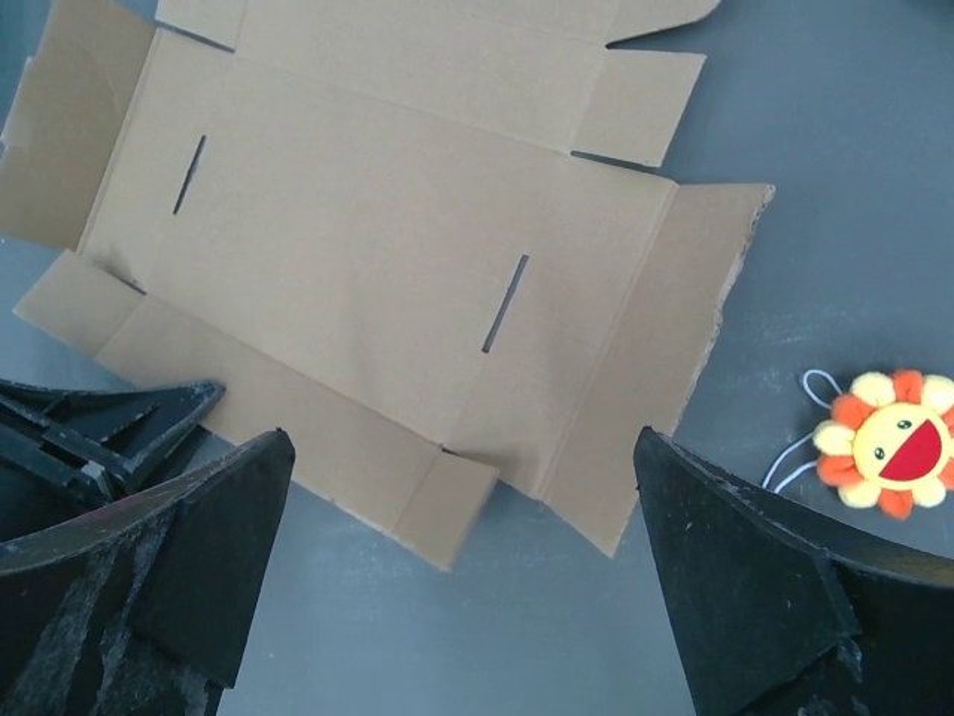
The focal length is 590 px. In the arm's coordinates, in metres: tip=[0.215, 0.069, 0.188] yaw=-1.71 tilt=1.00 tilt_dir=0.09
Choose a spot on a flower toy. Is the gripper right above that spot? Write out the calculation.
Flower toy: pixel (893, 445)
Spot straight below the gripper: (576, 429)
Offset right in the picture ≈ 0.141 m
Offset up in the picture ≈ -0.004 m
Picture right, in the arm's axes = (cos(yaw), sin(yaw)) = (cos(-1.71), sin(-1.71)) = (-0.139, -0.990)
Picture up, in the arm's axes = (-sin(yaw), cos(yaw)) = (0.990, -0.139)
Move = offset right · picture right + offset up · picture up = 0.141 · (-0.139, -0.990) + (-0.004) · (0.990, -0.139) = (-0.024, -0.139) m
Target = tip + move = (0.215, 0.069) + (-0.024, -0.139) = (0.191, -0.070) m
Distance to move = √((-0.024)² + (-0.139)²) = 0.141 m
Lined up (within 0.02 m)? 0.141 ≥ 0.02, so no
